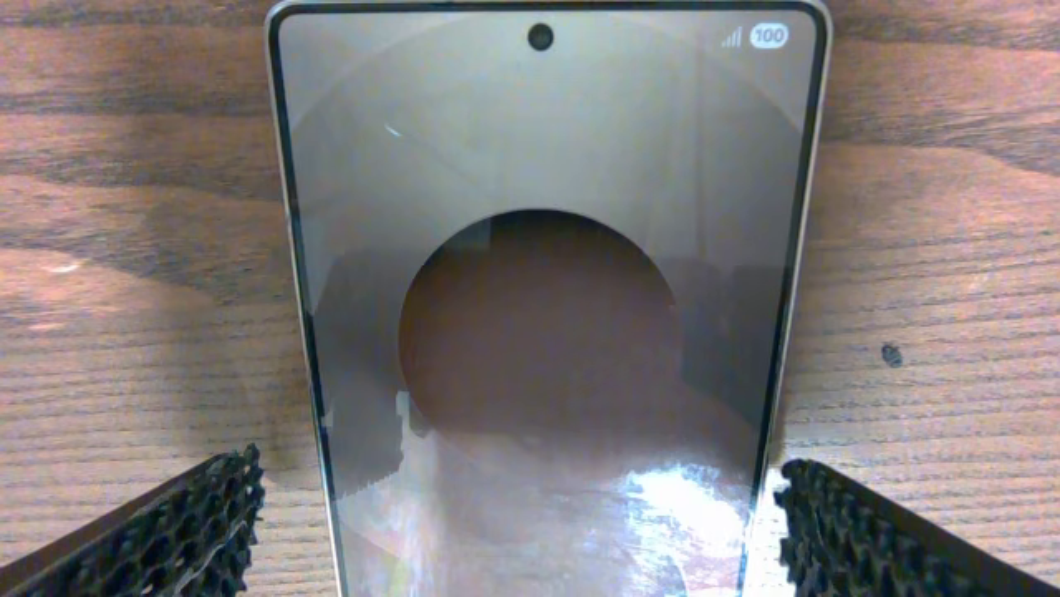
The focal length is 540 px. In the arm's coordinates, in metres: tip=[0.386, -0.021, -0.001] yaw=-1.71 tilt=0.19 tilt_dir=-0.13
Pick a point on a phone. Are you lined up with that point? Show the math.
Phone: pixel (547, 155)
Spot straight below the gripper: (528, 485)
Gap right in the picture ≈ 0.002 m
Gap up in the picture ≈ 0.058 m
Picture right, in the arm's axes = (cos(yaw), sin(yaw)) = (cos(-1.71), sin(-1.71)) = (-0.139, -0.990)
Picture up, in the arm's axes = (-sin(yaw), cos(yaw)) = (0.990, -0.139)
Move = gap right × picture right + gap up × picture up = 0.002 × (-0.139, -0.990) + 0.058 × (0.990, -0.139) = (0.057, -0.010) m
New position = tip + move = (0.386, -0.021) + (0.057, -0.010) = (0.443, -0.031) m
Distance to move = √(0.057² + (-0.010)²) = 0.058 m
Lined up (within 0.02 m)? 0.058 ≥ 0.02, so no
